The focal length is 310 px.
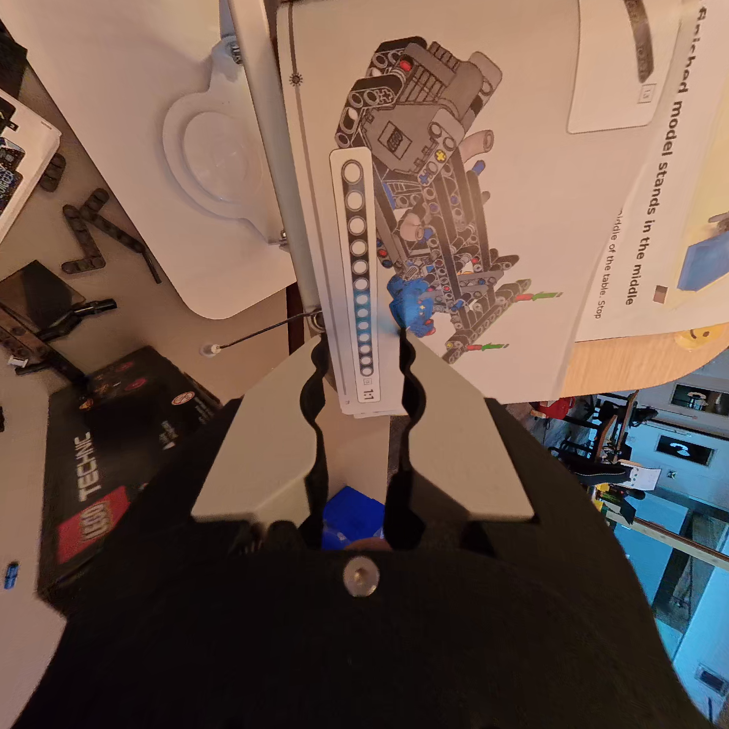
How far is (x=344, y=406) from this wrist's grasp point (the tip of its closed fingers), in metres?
0.051

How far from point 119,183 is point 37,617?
1.091 feet

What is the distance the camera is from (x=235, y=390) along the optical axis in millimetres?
307

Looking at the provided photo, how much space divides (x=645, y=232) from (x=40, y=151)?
1.078 feet

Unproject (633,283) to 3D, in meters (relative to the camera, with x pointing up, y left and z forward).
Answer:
(0.039, -0.131, 0.149)

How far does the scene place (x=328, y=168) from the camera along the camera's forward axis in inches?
4.11

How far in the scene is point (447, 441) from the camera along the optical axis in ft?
0.257

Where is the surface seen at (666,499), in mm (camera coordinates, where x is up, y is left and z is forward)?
(-2150, -4819, 4886)

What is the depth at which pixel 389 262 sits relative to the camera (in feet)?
0.412

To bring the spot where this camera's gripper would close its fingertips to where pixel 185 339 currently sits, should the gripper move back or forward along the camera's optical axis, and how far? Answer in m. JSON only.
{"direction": "forward", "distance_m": 0.113}

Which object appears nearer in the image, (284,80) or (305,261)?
(284,80)

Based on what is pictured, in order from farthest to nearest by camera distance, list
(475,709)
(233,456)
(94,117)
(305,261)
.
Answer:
(94,117)
(305,261)
(233,456)
(475,709)

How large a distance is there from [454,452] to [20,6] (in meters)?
0.319

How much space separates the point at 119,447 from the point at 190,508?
10.2cm

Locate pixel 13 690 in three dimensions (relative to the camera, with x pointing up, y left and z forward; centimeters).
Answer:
(-25.1, 27.0, 23.6)

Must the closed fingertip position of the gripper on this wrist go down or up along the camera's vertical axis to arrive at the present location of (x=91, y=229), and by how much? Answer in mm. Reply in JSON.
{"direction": "up", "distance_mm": 78}

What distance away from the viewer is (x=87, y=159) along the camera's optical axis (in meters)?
0.201

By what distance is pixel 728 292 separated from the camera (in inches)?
5.96

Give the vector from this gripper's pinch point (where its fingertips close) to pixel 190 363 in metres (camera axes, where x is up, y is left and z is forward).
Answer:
(-0.014, 0.155, 0.120)

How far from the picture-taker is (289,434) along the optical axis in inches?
3.15

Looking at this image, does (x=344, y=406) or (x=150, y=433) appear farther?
(x=344, y=406)

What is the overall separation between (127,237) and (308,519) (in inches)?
11.62

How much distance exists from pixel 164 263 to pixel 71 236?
53 millimetres

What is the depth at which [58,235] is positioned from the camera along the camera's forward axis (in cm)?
20.0

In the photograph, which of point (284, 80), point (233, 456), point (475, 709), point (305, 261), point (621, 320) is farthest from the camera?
point (621, 320)

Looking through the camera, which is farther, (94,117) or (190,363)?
(190,363)

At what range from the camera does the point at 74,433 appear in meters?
0.155
